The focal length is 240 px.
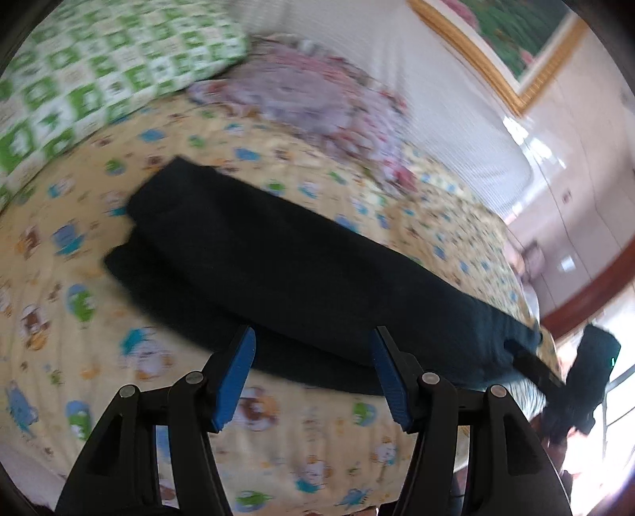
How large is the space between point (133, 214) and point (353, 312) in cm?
18.9

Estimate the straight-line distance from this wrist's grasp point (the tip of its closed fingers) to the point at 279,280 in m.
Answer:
0.064

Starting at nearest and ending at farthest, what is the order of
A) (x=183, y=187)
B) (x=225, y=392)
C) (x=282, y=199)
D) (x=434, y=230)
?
(x=225, y=392), (x=183, y=187), (x=282, y=199), (x=434, y=230)

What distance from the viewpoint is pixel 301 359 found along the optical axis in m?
0.171

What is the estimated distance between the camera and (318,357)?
17.7cm

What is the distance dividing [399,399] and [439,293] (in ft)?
0.739

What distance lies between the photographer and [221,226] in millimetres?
176

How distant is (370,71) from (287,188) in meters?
0.446

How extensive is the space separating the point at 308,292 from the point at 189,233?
0.101m

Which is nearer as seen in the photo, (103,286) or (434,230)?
(103,286)

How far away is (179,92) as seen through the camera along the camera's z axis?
297 mm

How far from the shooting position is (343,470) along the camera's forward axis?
0.473ft

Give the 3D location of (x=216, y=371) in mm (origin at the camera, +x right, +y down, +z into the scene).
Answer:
(-34, 37, 76)

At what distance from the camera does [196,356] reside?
5.44 inches

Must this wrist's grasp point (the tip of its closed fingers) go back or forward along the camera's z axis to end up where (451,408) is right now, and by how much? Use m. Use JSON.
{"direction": "back", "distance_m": 0.074}

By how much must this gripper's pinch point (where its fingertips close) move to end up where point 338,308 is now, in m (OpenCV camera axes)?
(0.022, 0.000, 0.067)

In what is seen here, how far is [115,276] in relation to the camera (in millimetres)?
130

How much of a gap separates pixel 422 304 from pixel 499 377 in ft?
0.664

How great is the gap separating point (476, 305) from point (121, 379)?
15.71 inches

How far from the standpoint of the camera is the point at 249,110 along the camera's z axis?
1.103 ft

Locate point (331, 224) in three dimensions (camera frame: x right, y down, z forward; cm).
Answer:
(1.8, -4.1, 23.5)

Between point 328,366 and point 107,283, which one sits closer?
point 107,283

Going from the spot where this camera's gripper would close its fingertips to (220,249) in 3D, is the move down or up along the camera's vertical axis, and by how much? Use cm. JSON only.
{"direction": "up", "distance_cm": 4.7}

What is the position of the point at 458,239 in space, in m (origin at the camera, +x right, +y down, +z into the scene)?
(0.331, -0.060, 0.480)

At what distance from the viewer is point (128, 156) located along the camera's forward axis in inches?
7.50

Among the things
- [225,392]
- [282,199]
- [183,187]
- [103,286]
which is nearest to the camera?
[225,392]
